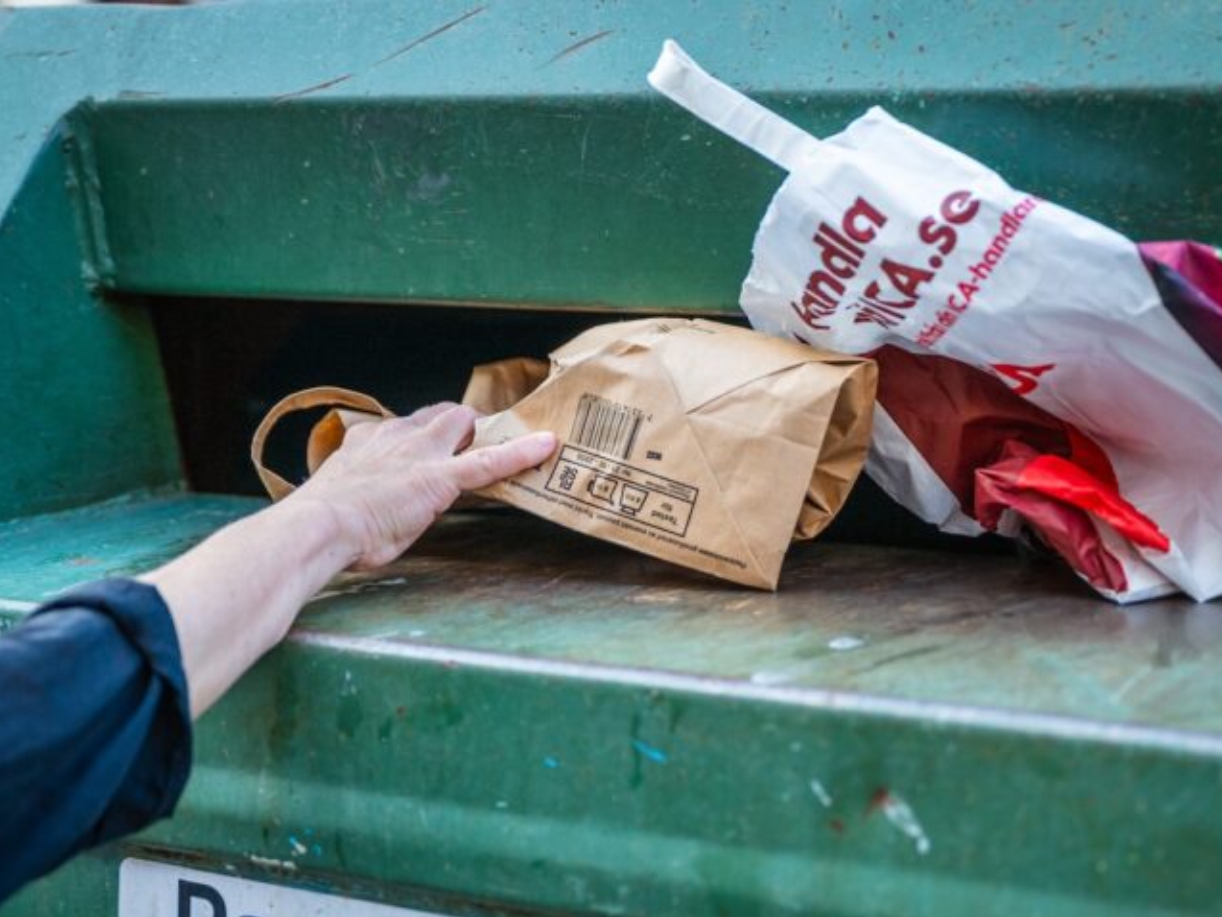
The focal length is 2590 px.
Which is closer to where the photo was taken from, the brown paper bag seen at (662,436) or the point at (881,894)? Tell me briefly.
Closer: the point at (881,894)
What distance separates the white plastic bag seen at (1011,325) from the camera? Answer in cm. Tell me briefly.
144 centimetres, roughly.
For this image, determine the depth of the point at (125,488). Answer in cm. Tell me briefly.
It's roughly 183 centimetres from the lens.
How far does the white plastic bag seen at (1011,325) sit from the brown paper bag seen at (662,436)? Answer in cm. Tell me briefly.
Close to 21 centimetres.
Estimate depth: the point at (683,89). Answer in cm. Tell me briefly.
It's about 152 centimetres away.
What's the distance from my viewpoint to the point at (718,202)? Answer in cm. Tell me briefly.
Its depth is about 156 centimetres.
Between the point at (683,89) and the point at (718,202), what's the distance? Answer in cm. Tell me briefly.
They're about 8 centimetres apart.
